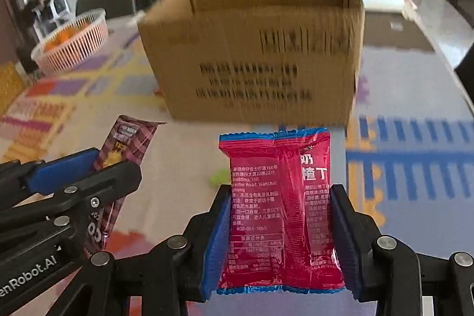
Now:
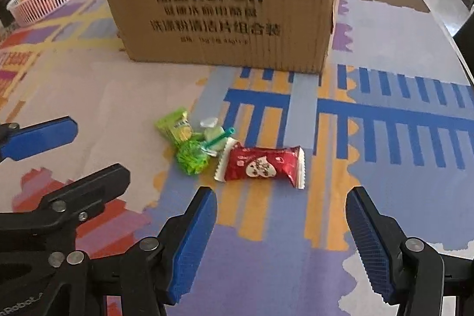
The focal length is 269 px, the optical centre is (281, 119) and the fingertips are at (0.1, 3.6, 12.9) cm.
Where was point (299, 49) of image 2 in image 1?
[328, 110]
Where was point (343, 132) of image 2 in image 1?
[368, 177]
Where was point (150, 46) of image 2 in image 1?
[194, 108]
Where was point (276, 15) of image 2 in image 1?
[308, 85]
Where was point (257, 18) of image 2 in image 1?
[292, 87]
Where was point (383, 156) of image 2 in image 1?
[403, 194]
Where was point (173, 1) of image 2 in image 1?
[217, 73]
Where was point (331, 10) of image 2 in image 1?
[354, 77]
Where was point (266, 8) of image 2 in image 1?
[300, 79]
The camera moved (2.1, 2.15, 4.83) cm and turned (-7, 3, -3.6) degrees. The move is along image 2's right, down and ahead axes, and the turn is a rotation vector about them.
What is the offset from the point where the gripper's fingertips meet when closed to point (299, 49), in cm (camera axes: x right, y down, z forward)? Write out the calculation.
Same point in image 1: (328, 110)
Lens distortion: small
With the camera's turn undone = (328, 110) rotated by (7, -3, 3.6) degrees = (316, 80)
Disparity in y = 80 - 49 = 31 px
Pixels from centre = 80 - 119 = -39 px
Depth = (focal length * move down - pixels from centre * move ahead) / disparity = (269 * 2.15 - (-39) * 4.83) / 31 = (578.35 - (-188.37)) / 31 = 766.72 / 31 = 24.7 cm
Right of the camera: about 1.7 cm
Down from the camera: about -6.7 cm
From the fingertips = (right, down, depth) - fingertips = (1.7, -6.7, 24.7) - (0.1, 3.6, 12.9) = (1.6, -10.3, 11.8) cm
Would closing now pinch that exact spot? no
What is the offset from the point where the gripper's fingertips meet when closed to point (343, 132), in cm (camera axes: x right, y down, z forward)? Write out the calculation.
Same point in image 1: (368, 177)
Lens distortion: too large to triangulate
Depth: about 22.9 cm
Right of the camera = (x - centre x) * depth / focal length = (343 - 281) * 22.9 / 269 = 5.3 cm
Down from the camera = (y - centre y) * depth / focal length = (132 - 119) * 22.9 / 269 = 1.1 cm
From the fingertips = (right, down, depth) - fingertips = (5.3, 1.1, 22.9) - (0.1, 3.6, 12.9) = (5.2, -2.5, 10.0) cm
Would closing now pinch that exact spot? no
